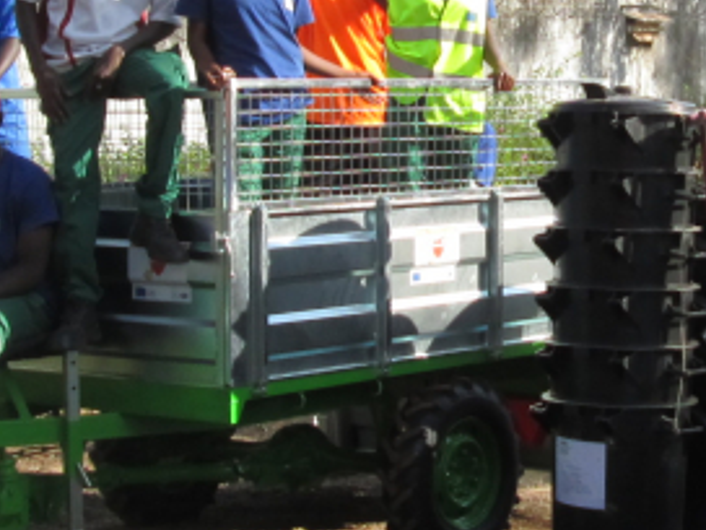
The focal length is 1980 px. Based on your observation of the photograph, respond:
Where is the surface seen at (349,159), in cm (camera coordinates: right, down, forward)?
(-1, -38, 710)

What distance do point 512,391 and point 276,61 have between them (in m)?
1.75

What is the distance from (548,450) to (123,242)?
7.28 feet

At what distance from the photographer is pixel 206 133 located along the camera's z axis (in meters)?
6.79

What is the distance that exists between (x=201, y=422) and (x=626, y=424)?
143 centimetres

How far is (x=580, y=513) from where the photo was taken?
6.47 metres

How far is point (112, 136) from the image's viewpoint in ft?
24.4

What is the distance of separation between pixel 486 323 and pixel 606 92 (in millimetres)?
1062

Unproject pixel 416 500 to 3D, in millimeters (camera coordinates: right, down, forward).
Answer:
(233, 830, 7068)

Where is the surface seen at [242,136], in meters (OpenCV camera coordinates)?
(-0.36, -0.43, 6.64)

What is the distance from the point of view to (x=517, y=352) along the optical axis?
7.64 metres

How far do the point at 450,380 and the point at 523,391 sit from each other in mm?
616

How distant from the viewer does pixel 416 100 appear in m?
7.35

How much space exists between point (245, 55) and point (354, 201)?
0.67 m

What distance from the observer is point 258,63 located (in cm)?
714

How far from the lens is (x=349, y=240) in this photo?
696cm

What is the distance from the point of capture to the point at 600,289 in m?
6.40

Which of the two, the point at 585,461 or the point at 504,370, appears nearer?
the point at 585,461

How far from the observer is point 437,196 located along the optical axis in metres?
7.27
